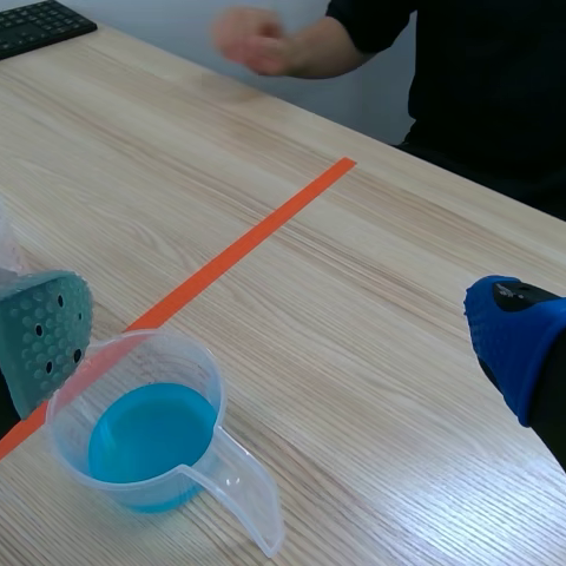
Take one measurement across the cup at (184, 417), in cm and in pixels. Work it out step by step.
Physical size ≈ 10.4 cm
Endpoints: (152, 512), (207, 350)
Size in pixels = √((207 - 152)² + (512 - 350)²) = 171 px
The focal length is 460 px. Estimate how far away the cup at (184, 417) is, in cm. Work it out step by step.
Distance from the camera = focal length · physical size / size in pixels = 460 · 10.4 / 171 = 28.0 cm
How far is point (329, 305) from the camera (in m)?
0.417
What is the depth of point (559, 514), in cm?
31.4
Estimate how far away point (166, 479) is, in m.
0.227
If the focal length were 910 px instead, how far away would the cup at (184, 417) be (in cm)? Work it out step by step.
Distance from the camera = focal length · physical size / size in pixels = 910 · 10.4 / 171 = 55.3 cm
